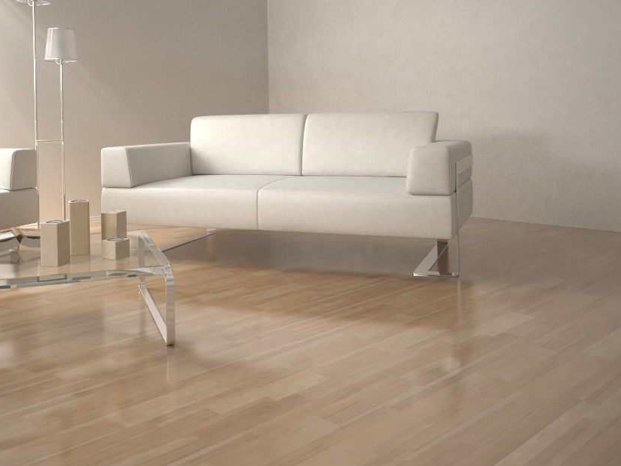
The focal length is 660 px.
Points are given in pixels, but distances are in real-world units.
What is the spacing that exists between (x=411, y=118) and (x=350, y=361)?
1.80 meters

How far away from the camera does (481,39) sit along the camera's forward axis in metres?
4.48

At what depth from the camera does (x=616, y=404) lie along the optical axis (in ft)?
5.62

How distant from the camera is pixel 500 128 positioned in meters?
4.50

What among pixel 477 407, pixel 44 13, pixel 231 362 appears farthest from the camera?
pixel 44 13

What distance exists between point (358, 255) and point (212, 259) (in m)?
0.75

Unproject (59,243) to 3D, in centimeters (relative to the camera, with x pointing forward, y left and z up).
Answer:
(209, 79, -3)

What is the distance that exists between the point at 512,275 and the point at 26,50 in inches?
137

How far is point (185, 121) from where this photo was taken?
17.7 feet

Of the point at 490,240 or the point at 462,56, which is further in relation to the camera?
the point at 462,56

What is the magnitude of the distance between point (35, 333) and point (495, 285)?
5.88ft

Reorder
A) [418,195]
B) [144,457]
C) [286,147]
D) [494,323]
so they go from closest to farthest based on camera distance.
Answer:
[144,457]
[494,323]
[418,195]
[286,147]

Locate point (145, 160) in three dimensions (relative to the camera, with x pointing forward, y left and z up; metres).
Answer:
(3.42, 0.87, 0.38)

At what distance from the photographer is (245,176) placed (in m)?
3.55

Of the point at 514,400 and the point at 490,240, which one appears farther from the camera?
the point at 490,240

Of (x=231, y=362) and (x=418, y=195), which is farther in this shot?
(x=418, y=195)

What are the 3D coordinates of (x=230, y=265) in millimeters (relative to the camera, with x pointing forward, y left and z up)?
(3280, 393, -152)

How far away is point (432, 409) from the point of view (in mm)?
1684

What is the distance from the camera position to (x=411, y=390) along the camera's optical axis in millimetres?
1797

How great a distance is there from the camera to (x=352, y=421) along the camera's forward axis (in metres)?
1.63

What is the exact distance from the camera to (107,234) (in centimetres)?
232

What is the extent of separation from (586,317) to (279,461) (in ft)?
4.64

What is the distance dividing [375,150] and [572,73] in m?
1.53
